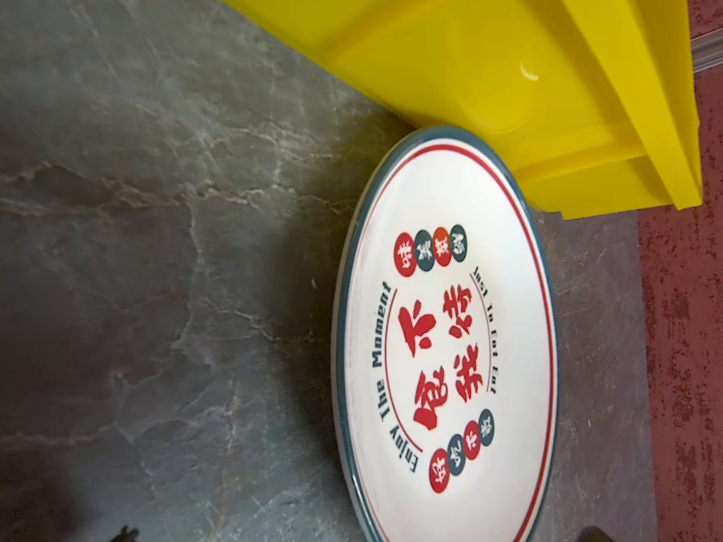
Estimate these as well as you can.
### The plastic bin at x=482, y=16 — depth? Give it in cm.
14.4

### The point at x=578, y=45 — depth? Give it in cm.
15.3

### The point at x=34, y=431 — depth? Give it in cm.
9.6

